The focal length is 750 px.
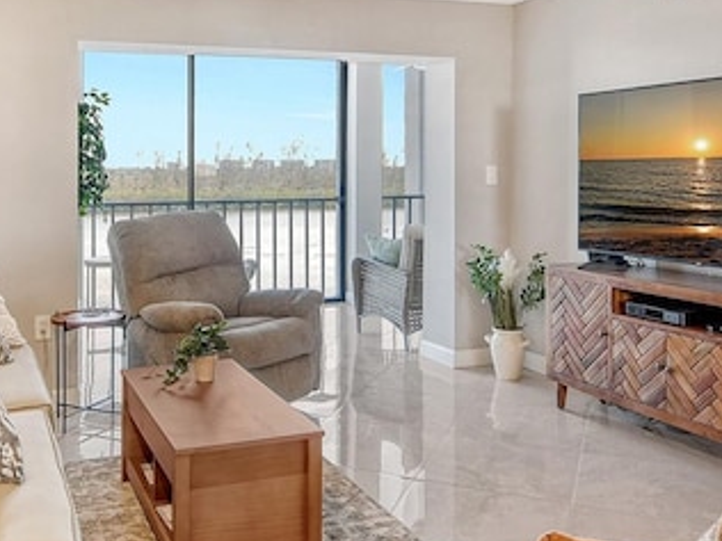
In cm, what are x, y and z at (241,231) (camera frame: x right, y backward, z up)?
(-110, -670, 36)

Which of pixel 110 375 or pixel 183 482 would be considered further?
pixel 110 375

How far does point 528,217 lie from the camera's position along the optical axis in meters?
4.96

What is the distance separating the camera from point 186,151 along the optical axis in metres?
6.26

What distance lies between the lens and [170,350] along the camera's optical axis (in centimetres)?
355

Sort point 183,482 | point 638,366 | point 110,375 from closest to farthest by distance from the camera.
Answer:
point 183,482
point 638,366
point 110,375

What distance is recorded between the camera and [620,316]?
12.6 feet

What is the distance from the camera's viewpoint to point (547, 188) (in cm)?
480

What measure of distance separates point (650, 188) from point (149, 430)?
8.91 ft

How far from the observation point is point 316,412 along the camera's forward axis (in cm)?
407

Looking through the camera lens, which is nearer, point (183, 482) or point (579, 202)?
point (183, 482)

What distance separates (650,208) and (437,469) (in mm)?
1691

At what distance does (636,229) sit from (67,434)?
301cm

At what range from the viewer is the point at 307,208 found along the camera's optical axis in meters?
6.96

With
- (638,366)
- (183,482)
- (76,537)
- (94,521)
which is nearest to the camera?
(76,537)

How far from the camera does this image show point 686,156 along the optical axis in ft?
12.2

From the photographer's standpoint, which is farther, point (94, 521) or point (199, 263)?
point (199, 263)

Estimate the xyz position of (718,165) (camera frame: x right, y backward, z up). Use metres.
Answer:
(1.58, -3.61, 0.49)

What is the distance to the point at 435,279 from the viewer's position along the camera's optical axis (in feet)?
17.1

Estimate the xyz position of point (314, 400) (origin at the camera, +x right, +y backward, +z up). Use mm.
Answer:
(-280, -4260, -717)

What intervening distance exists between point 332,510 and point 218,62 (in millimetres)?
4466

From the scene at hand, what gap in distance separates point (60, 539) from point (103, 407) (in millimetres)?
2444

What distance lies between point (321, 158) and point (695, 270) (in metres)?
3.67
